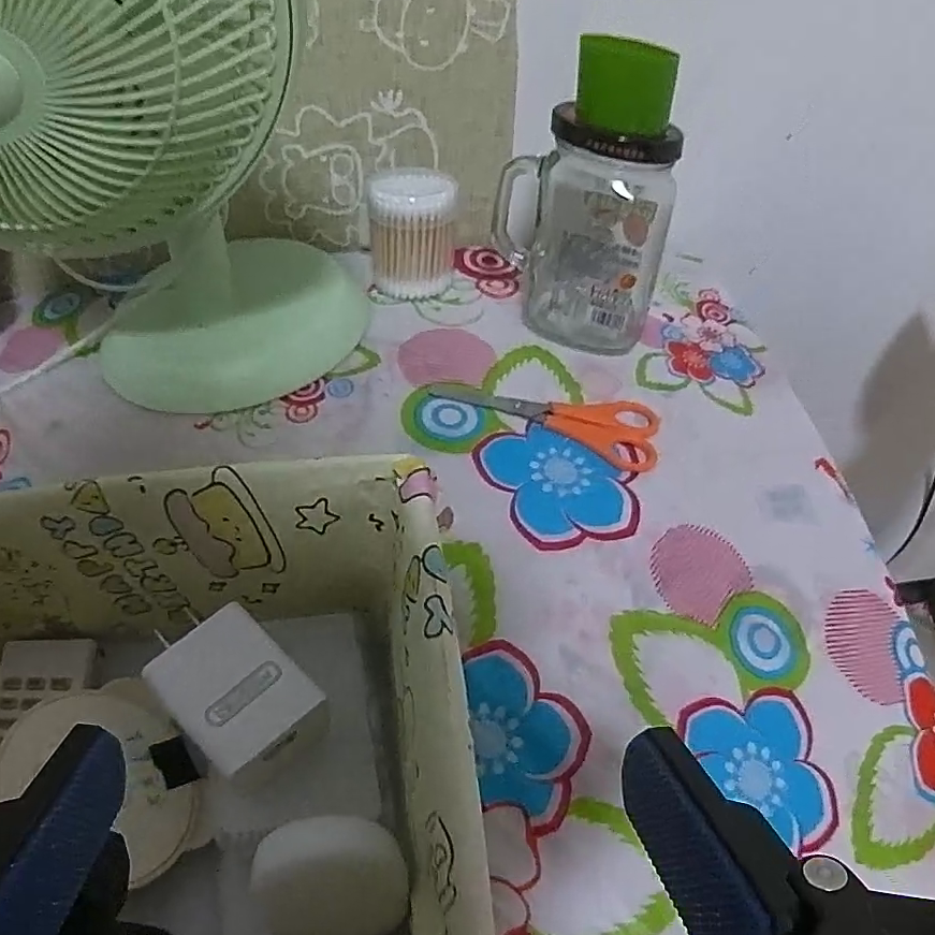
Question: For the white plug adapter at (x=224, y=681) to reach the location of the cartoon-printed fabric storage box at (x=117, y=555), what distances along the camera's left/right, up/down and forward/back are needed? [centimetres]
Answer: 4.3 left; 3.7 up; 2.4 forward

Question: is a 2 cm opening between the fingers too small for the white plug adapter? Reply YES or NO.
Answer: YES

